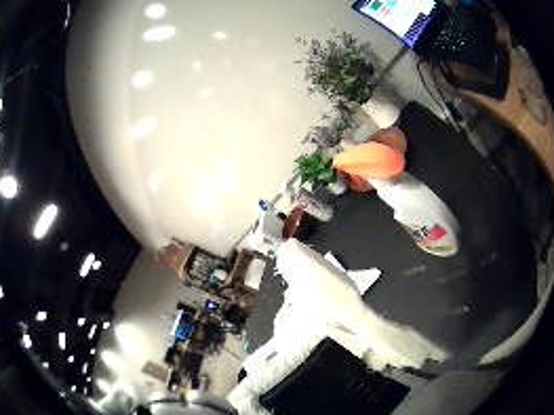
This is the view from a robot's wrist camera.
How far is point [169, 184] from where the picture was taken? Approx. 1345 mm.
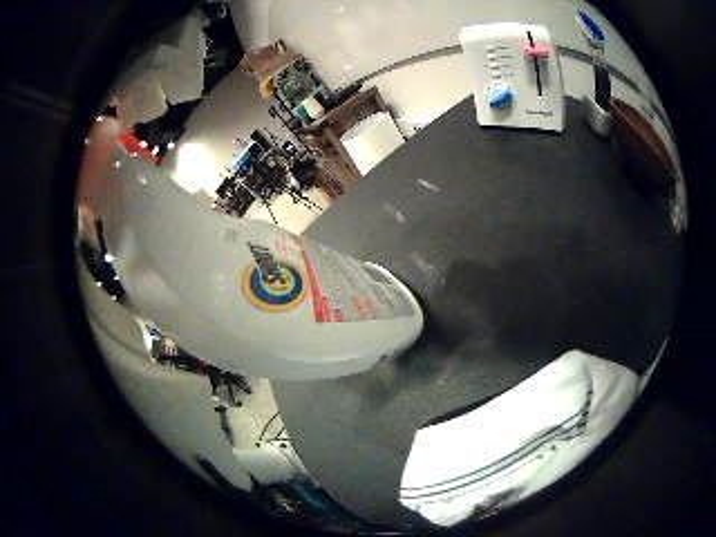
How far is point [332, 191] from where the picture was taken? Approx. 1623 mm.
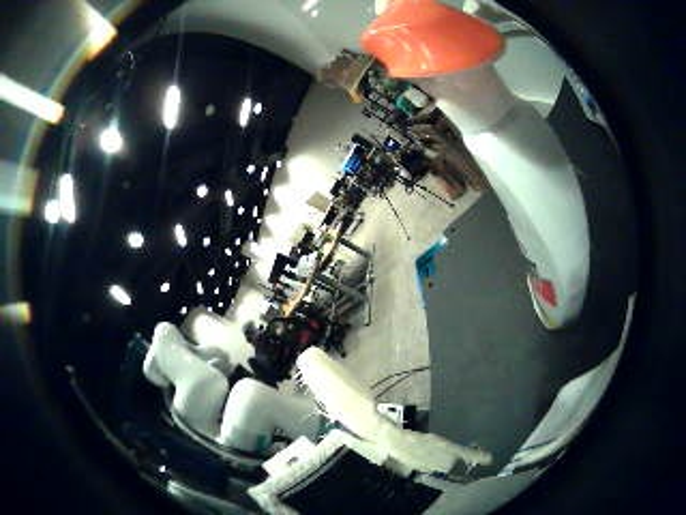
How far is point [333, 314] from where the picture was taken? Approx. 2742 mm.
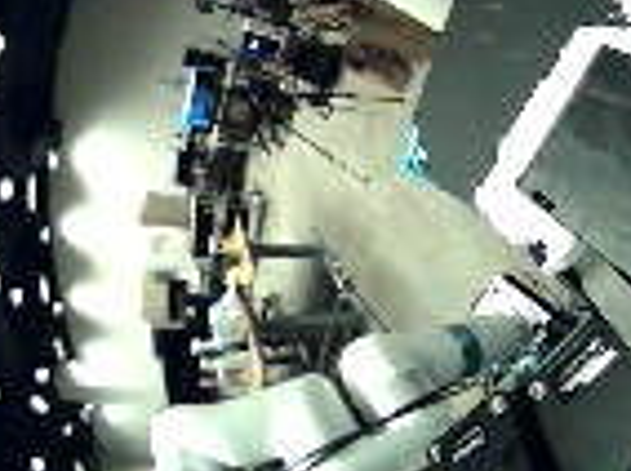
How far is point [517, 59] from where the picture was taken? Approx. 444 mm.
